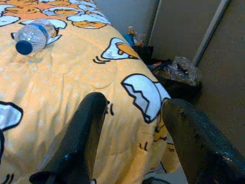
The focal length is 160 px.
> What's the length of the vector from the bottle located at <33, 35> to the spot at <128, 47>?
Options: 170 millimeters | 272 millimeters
272 millimeters
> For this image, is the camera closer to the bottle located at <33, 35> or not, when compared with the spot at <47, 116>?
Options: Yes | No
No
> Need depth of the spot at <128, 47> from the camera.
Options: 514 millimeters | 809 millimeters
514 millimeters
